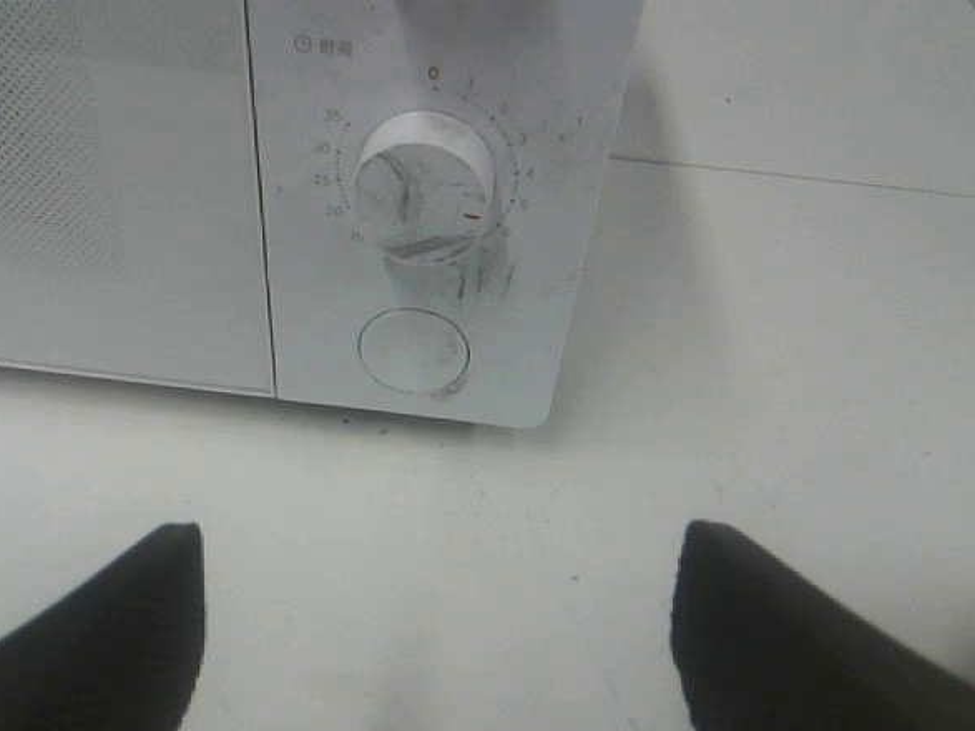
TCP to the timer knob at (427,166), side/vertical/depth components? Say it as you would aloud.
Two millimetres left, forty-five millimetres up, one hundred seven millimetres forward

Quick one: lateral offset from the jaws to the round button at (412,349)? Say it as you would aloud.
Seven millimetres left

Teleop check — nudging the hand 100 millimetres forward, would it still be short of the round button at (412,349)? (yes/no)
Yes

